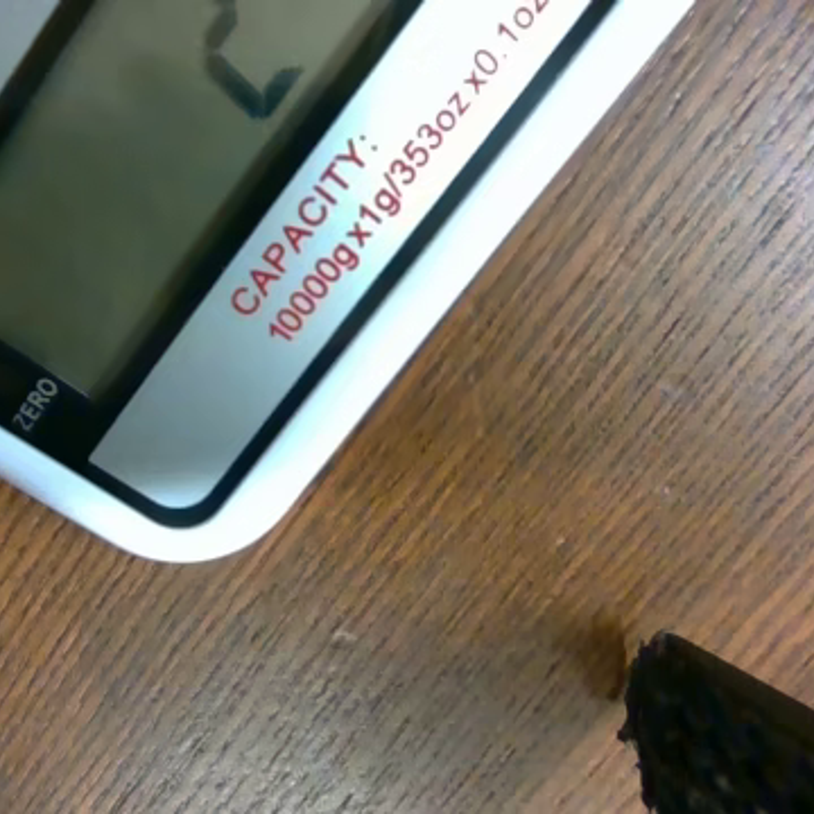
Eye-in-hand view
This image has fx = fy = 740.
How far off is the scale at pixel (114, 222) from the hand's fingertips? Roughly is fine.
0.06 metres

